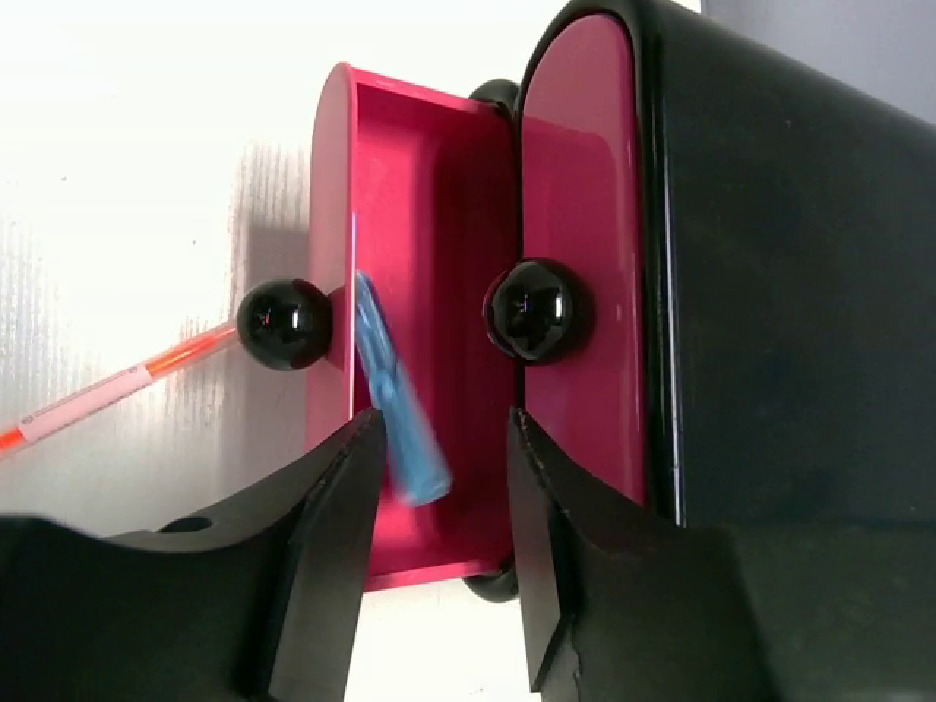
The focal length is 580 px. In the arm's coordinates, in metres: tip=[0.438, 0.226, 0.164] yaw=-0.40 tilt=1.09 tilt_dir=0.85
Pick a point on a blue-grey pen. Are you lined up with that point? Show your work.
Blue-grey pen: at (417, 461)
Where the gripper would land, going straight down: (297, 423)
Error right in the picture ~ 0.010 m
Error up in the picture ~ -0.012 m
Picture right, in the arm's axes = (cos(yaw), sin(yaw)) = (cos(-0.40), sin(-0.40)) = (0.921, -0.389)
Picture up, in the arm's axes = (-sin(yaw), cos(yaw)) = (0.389, 0.921)
Move = error right * picture right + error up * picture up = 0.010 * (0.921, -0.389) + (-0.012) * (0.389, 0.921) = (0.005, -0.015) m
Target = tip + move = (0.438, 0.226) + (0.005, -0.015) = (0.443, 0.211) m
Length of the move = sqrt(0.005**2 + (-0.015)**2) = 0.016 m
Lined up (within 0.02 m)? 0.016 < 0.02, so yes
